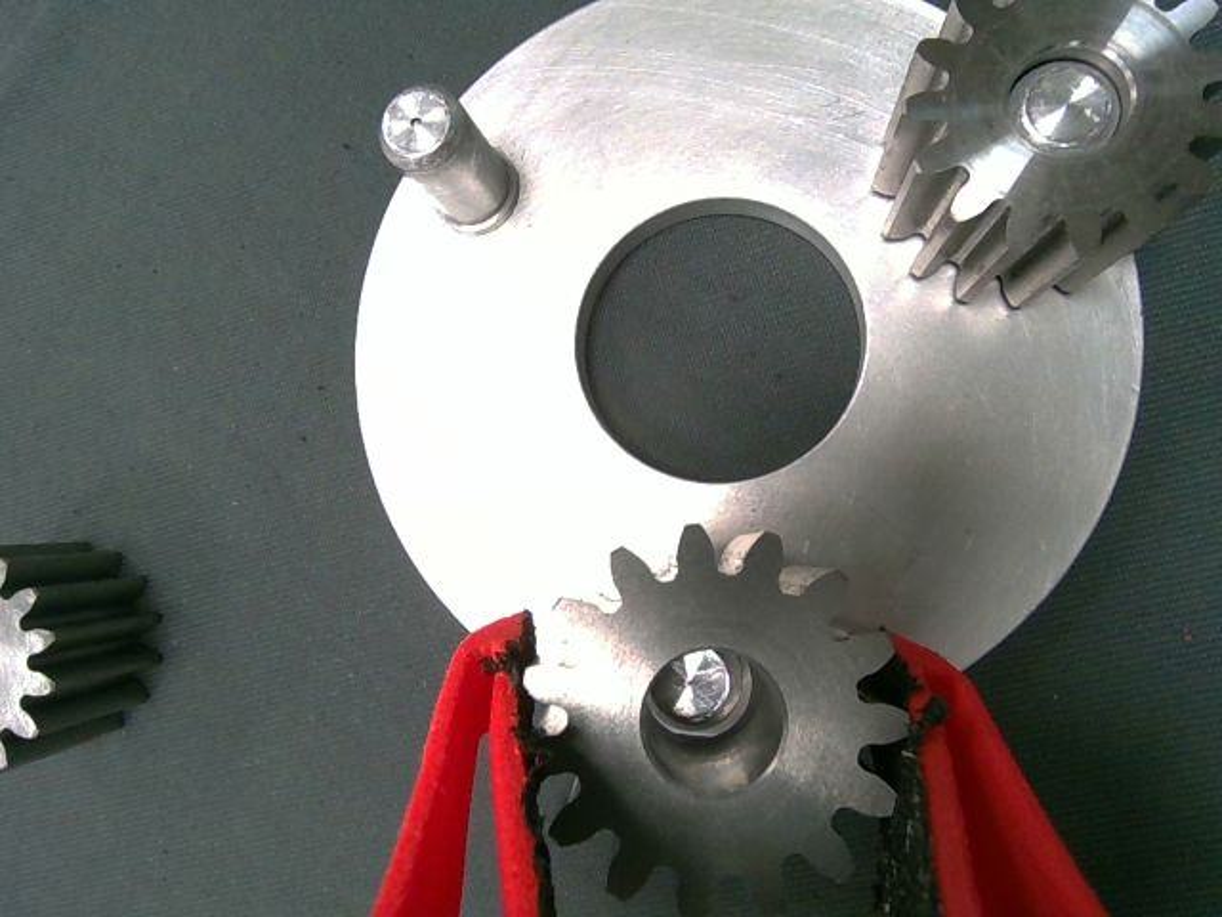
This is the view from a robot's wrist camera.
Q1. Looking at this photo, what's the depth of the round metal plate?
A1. 11.7 centimetres.

